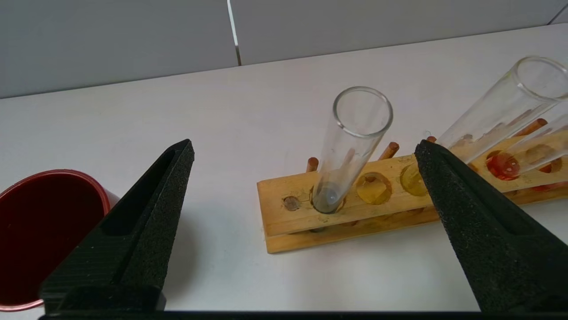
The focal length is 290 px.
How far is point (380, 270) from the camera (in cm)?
24.5
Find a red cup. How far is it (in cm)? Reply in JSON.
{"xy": [58, 202], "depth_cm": 20.6}
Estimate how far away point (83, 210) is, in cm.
22.5
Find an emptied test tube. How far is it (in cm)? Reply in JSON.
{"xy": [519, 86], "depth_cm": 9.2}
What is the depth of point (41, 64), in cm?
29.9
